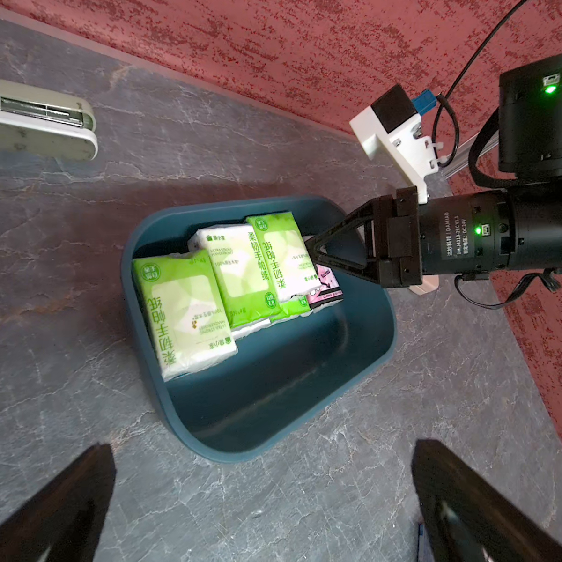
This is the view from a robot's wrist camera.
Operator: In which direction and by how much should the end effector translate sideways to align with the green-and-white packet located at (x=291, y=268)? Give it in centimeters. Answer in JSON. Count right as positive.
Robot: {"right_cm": 2.3}
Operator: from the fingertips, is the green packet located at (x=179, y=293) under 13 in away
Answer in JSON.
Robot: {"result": true}
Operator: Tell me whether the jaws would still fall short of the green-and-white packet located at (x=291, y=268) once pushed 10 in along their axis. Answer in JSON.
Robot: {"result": false}
